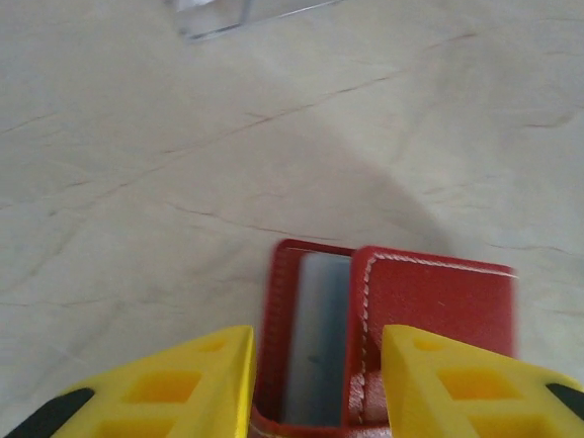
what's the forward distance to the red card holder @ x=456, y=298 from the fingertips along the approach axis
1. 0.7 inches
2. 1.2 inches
1. 0.7 inches
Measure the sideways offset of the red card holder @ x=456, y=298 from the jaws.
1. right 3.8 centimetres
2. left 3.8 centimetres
1. right 3.8 centimetres
